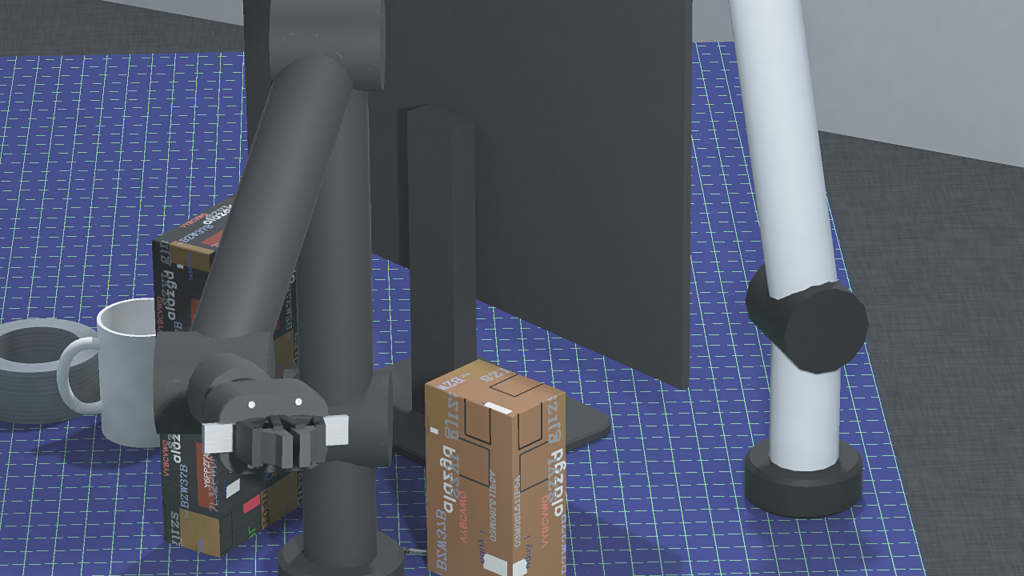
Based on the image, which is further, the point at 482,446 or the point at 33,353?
the point at 33,353

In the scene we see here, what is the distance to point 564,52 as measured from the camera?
12.442 feet

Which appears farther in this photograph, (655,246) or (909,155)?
(909,155)

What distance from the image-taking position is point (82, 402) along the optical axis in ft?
13.118

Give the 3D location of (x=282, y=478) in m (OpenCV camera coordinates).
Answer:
(-0.185, 0.154, 3.854)

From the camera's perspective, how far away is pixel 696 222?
14.511ft

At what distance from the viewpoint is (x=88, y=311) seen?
13.933 feet

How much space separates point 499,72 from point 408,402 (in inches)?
13.24

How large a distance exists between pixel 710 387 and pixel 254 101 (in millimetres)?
464

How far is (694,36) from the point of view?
6.925m

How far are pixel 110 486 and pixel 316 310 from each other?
1.250ft

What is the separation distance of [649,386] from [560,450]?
392 mm

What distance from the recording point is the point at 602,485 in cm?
391.7

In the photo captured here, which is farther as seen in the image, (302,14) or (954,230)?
(954,230)

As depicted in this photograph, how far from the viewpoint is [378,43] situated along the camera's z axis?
352.0cm

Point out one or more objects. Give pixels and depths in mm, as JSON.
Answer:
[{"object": "box", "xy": [495, 474], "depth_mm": 3688}]

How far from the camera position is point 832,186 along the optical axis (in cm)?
669.0

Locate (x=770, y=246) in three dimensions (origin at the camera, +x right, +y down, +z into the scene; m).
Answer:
(0.205, -0.033, 3.786)
